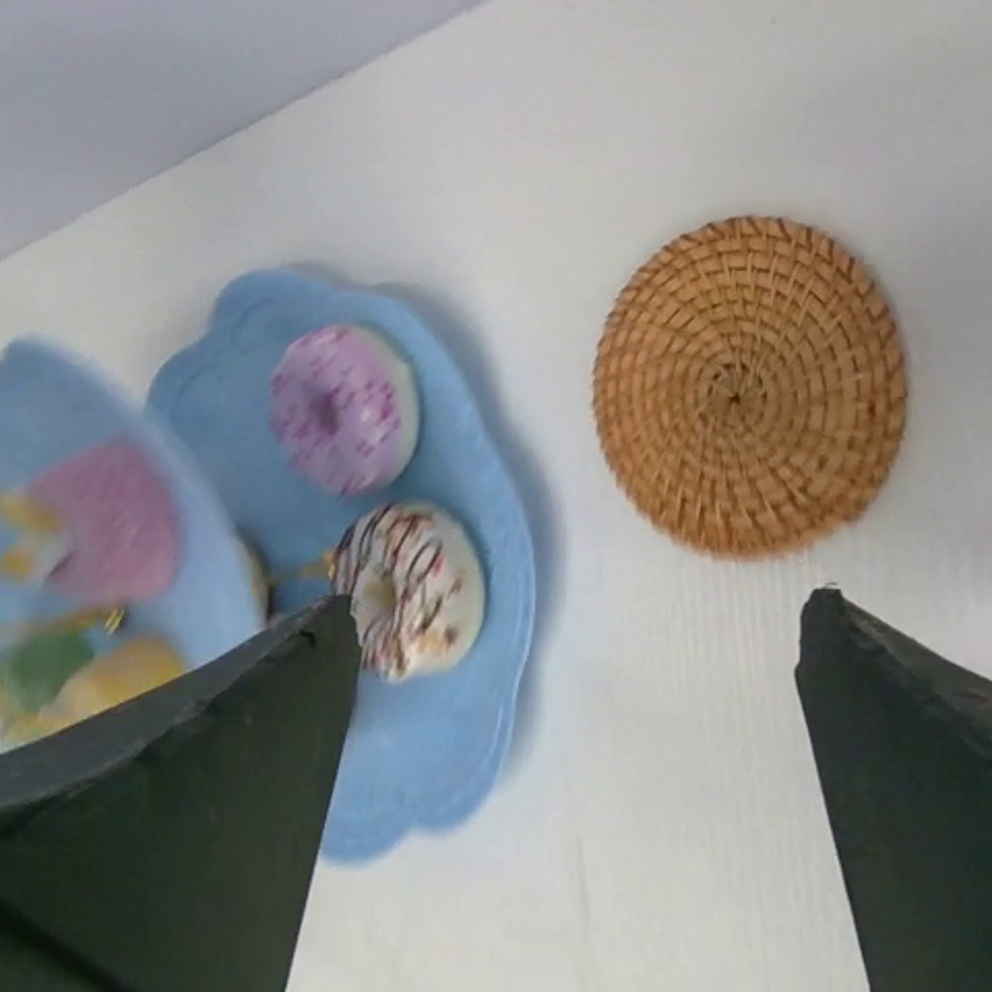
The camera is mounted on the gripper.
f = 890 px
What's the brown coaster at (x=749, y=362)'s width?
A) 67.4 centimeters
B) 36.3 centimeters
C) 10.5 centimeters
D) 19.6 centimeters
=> C)
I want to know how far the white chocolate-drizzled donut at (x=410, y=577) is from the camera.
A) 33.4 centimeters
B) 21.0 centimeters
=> A)
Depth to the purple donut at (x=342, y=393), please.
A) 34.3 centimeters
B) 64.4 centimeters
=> A)
